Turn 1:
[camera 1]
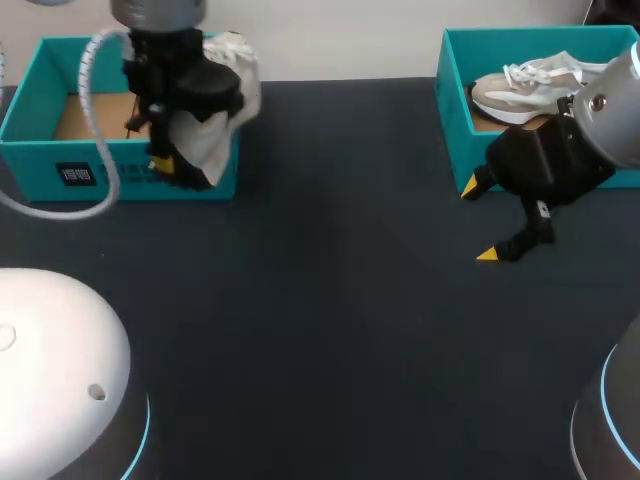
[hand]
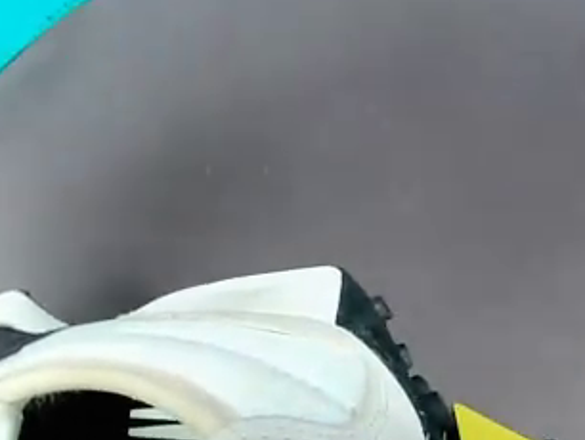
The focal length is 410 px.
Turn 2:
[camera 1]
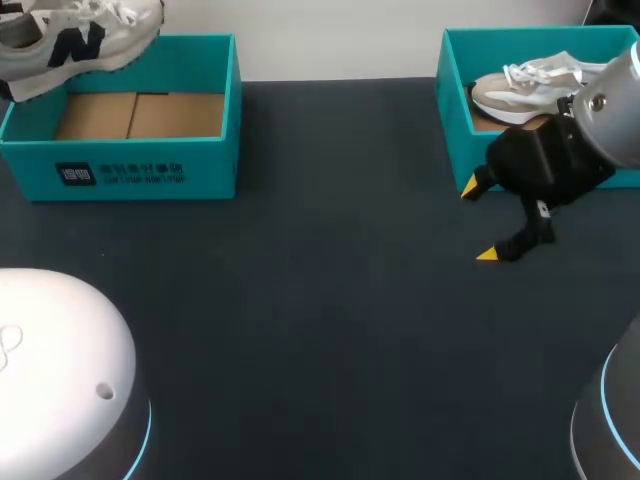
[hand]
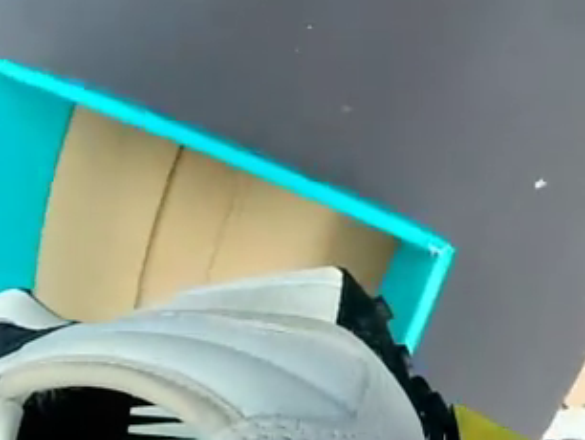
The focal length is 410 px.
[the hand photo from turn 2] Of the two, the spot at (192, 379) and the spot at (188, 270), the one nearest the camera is the spot at (192, 379).
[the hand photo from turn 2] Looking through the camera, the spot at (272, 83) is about 14 inches away.
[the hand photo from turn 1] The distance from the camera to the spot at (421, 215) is 14 inches.
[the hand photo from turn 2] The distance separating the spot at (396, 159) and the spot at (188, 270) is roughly 8 inches.
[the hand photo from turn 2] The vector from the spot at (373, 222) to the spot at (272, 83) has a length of 8 inches.
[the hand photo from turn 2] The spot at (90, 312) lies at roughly 15 inches from the camera.
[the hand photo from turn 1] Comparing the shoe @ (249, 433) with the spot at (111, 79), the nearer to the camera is the shoe @ (249, 433).
